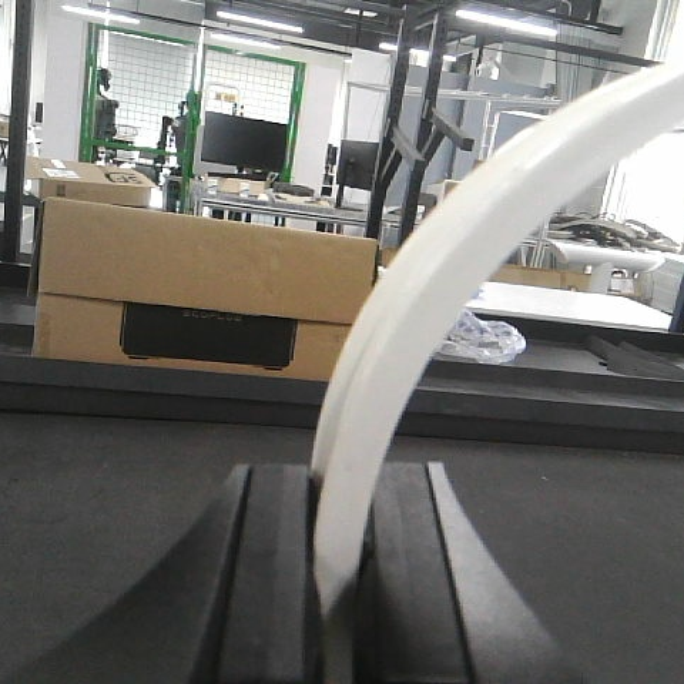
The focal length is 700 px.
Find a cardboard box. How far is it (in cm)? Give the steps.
Pixel: (143, 288)
Endpoints: (198, 368), (211, 220)
Size in the image = √((211 − 198)² + (368 − 220)²) = 149 px
True size ≈ 20.4 cm
Depth = focal length × true size / size in the image = 700 × 20.4 / 149 = 95.8 cm
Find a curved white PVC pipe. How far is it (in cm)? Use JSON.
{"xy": [550, 163], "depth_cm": 8.2}
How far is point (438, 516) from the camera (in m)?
0.089
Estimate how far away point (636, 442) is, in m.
1.118
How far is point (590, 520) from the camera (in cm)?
87.9
